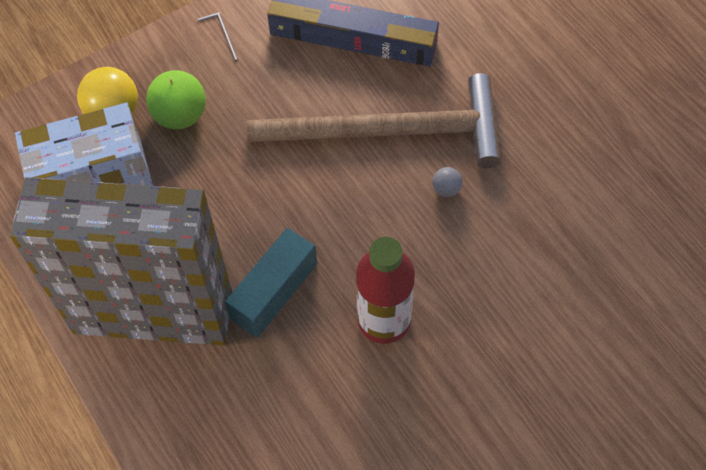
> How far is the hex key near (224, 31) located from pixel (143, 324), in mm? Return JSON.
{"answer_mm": 401}
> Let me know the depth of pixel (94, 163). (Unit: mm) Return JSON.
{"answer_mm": 1142}
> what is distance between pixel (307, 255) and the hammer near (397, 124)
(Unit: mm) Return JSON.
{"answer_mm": 200}
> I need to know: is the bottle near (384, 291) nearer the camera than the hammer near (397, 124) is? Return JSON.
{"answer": true}
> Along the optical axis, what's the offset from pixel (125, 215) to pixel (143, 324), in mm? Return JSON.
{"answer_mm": 150}
